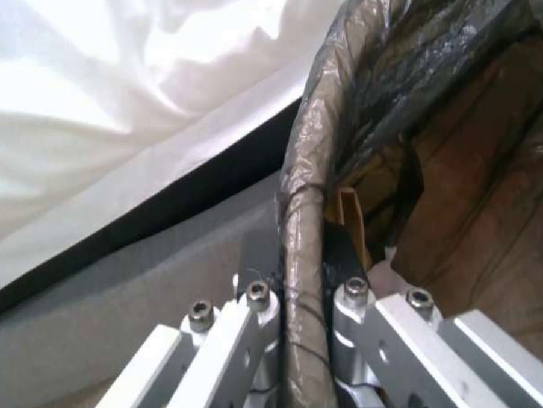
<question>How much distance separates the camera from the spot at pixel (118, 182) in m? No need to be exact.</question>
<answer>0.29 m.</answer>
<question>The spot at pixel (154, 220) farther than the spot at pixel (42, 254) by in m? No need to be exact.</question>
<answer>0.10 m.</answer>
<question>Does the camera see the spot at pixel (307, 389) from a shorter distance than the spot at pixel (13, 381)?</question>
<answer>Yes.</answer>
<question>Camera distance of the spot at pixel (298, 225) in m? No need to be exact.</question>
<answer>0.11 m.</answer>
